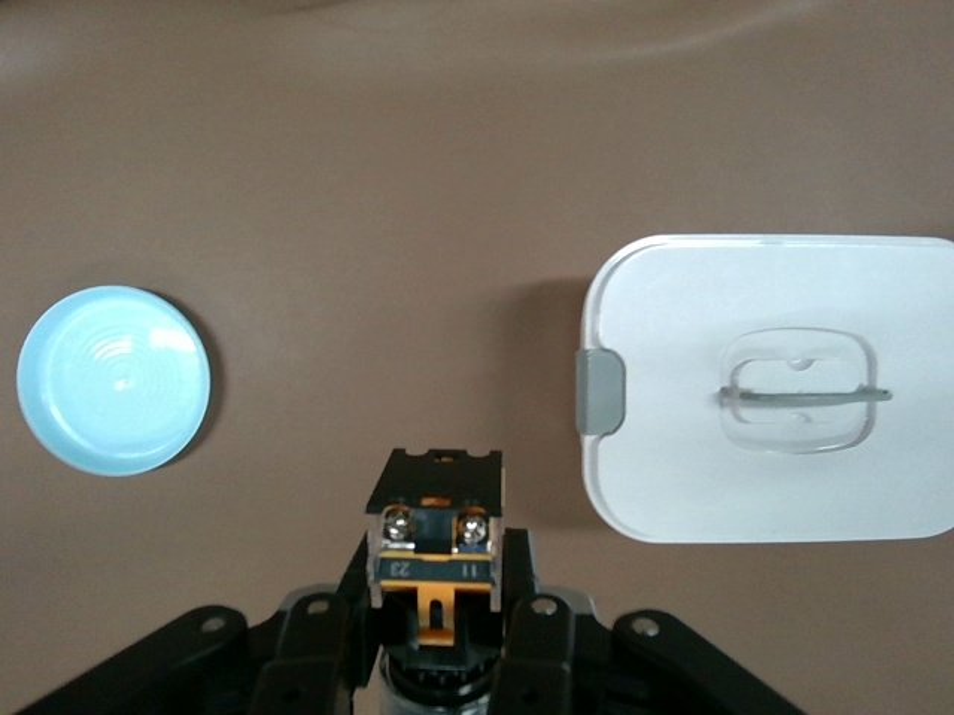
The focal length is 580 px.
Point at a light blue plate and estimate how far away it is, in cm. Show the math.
Pixel: (114, 380)
Edges: (45, 313), (181, 449)
Size in pixels = √((181 - 45)² + (449 - 313)²) = 192 px
True size ≈ 18.6 cm
Distance from the camera = focal length · true size / size in pixels = 580 · 18.6 / 192 = 56.2 cm
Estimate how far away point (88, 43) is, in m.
0.563
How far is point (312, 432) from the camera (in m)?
0.587
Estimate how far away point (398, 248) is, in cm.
58.0
